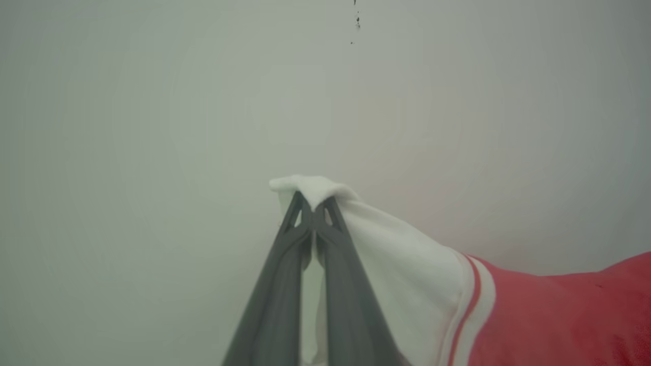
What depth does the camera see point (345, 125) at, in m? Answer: 0.252 m
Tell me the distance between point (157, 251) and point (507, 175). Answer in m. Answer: 0.497 m
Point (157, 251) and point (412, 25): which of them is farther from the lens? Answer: Point (412, 25)
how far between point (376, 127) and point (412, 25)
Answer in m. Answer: 0.144 m
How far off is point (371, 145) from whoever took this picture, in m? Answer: 0.262 m
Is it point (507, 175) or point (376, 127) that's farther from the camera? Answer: Point (507, 175)
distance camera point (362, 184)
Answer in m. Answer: 0.266 m
